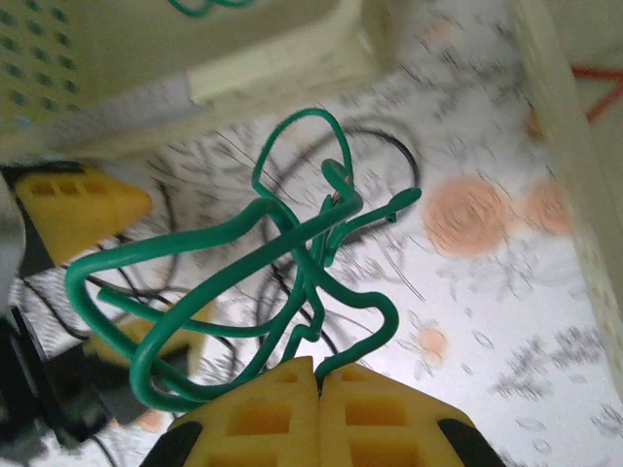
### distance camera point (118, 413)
The distance between the lens and point (118, 413) is 15.5 centimetres.

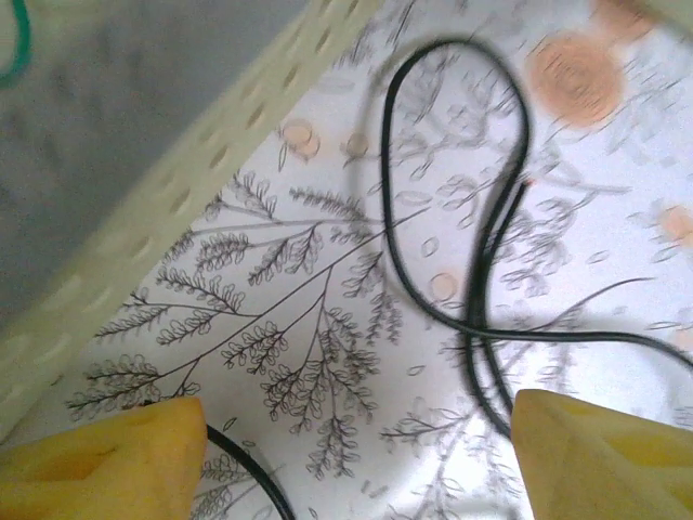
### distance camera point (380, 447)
The distance between the lens and point (380, 447) is 12.7 centimetres.

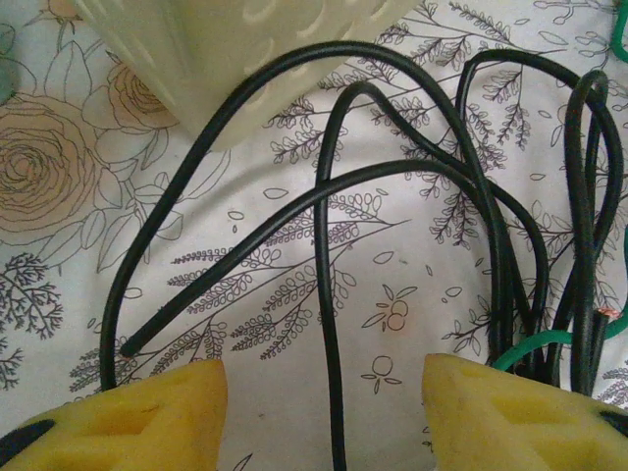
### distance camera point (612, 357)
The distance between the lens and point (612, 357) is 11.6 centimetres.

